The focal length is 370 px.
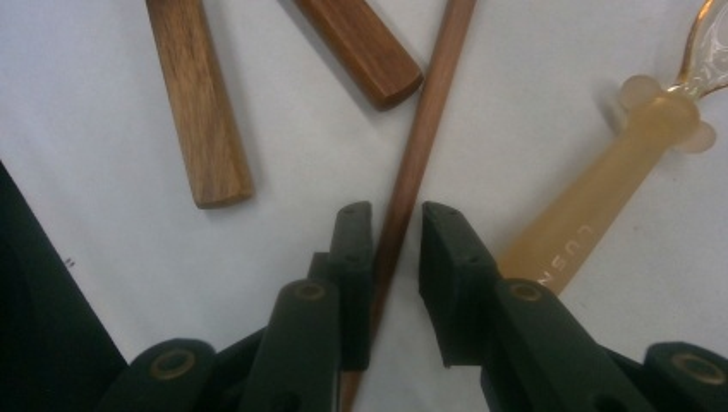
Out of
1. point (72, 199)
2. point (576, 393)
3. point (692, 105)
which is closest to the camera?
point (576, 393)

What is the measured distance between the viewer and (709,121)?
107mm

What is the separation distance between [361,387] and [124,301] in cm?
7.9

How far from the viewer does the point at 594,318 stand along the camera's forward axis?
11.0 cm

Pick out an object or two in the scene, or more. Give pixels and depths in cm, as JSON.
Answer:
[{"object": "amber-handled spoon", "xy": [586, 213], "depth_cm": 9.6}, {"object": "chopstick", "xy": [430, 112], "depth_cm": 10.6}]

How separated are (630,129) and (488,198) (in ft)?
0.134

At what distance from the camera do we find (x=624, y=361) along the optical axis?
6.0cm

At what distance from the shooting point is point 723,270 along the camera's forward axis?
0.108 metres

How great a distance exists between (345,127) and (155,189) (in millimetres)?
62

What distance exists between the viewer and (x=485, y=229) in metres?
0.111

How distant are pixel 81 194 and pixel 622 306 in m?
0.169

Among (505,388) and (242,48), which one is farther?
(242,48)

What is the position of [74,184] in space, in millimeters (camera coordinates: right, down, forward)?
(-91, -7, 117)

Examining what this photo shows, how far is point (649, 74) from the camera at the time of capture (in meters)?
0.107

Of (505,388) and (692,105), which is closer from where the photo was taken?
(505,388)

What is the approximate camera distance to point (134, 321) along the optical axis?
4.61 inches

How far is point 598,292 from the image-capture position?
11.0cm

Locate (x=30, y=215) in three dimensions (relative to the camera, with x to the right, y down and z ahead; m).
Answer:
(-0.117, 0.003, 0.130)
